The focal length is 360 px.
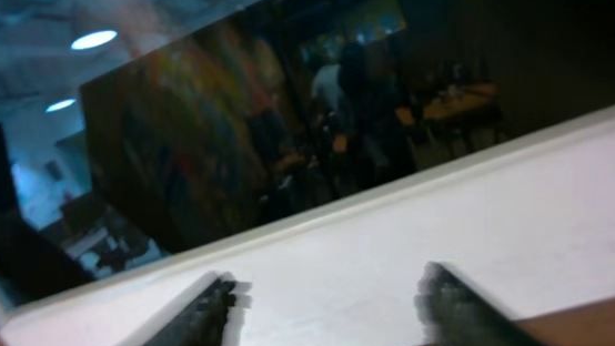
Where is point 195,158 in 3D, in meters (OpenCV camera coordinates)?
(-0.257, -0.035, 0.841)

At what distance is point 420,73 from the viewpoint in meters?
0.722

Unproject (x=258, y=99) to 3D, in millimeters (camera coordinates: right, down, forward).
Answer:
(-106, -161, 786)

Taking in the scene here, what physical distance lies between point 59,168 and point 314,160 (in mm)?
630

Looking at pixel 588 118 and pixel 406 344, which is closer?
pixel 588 118

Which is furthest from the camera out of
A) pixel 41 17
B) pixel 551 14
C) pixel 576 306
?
pixel 41 17

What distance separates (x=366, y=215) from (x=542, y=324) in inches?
16.97

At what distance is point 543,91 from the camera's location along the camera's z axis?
2.264 ft

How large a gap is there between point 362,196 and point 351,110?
185 millimetres

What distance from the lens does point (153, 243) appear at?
0.901 metres

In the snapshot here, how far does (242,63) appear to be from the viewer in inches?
30.33

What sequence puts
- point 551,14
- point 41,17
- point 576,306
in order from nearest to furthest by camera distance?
point 551,14 < point 576,306 < point 41,17

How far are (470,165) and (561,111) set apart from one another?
0.710 ft

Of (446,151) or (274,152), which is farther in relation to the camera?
(274,152)

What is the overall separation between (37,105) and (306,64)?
2.137 feet

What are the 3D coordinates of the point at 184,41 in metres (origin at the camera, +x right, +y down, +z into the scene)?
(-0.263, -0.283, 0.776)

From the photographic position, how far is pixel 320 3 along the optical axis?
715 millimetres

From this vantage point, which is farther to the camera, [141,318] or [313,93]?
[141,318]

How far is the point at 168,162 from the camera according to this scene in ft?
2.799

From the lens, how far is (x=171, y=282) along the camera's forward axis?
2.747 feet

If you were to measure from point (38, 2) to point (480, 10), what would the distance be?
36.40 inches

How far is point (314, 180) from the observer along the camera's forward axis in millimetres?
813

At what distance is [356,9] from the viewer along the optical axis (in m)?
0.708
